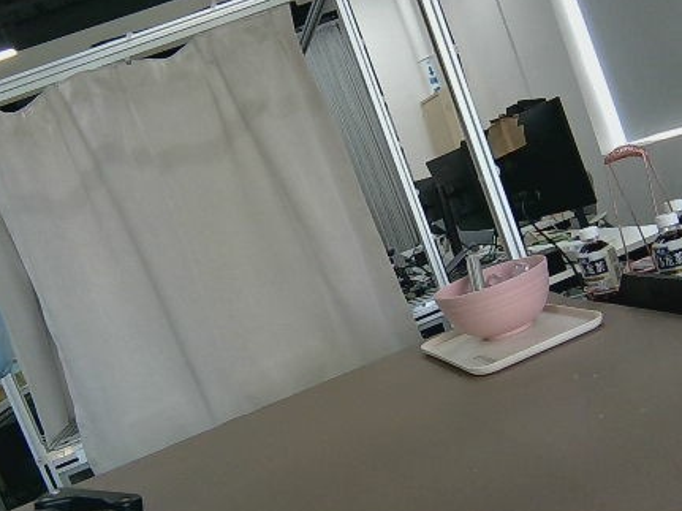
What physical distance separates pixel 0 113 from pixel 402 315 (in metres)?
1.178

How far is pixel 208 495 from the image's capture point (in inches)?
38.14

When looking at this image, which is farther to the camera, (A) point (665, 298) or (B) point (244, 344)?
(B) point (244, 344)

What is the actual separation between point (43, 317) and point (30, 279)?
15.0cm

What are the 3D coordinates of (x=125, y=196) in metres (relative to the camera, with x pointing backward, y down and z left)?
(-1.892, -0.150, 0.553)

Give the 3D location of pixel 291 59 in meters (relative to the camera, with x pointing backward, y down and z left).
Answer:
(-1.989, -0.525, 0.131)

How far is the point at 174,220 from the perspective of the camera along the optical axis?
1.915 metres

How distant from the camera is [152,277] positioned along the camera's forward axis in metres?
1.907

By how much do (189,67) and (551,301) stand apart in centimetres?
117.8

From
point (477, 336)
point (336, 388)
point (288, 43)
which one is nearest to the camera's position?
point (477, 336)

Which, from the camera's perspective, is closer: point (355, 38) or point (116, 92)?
point (116, 92)

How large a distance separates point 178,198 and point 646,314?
1.259m

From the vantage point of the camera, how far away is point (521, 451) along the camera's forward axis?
2.424 feet

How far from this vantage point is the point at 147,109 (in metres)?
1.934

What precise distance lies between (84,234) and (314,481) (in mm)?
1241

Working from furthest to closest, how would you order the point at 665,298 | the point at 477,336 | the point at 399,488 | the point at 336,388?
the point at 336,388, the point at 477,336, the point at 665,298, the point at 399,488

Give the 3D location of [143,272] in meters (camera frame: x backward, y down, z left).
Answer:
(-1.909, 0.046, 0.516)

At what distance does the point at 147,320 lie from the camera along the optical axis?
1.898m

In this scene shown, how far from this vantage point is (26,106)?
1918 mm

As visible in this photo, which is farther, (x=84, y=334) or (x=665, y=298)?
(x=84, y=334)

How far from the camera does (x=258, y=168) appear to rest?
6.426 feet

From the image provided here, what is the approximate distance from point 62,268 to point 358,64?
3.167ft

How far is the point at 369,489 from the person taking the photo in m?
0.787
